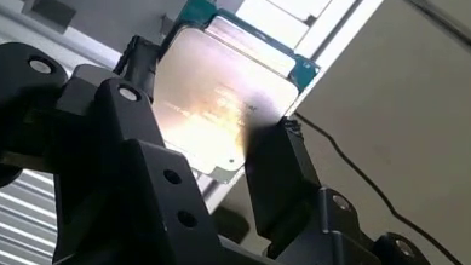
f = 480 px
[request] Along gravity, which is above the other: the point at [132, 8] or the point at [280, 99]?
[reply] The point at [280, 99]
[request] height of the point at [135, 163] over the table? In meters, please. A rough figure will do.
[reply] 0.29 m
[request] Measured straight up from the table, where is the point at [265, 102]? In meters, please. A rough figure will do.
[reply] 0.24 m
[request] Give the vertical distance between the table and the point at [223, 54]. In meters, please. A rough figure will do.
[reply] 0.24 m
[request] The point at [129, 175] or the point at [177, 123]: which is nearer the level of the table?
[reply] The point at [177, 123]
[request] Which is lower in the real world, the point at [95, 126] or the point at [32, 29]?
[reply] The point at [32, 29]
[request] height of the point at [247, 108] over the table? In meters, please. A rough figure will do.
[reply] 0.24 m
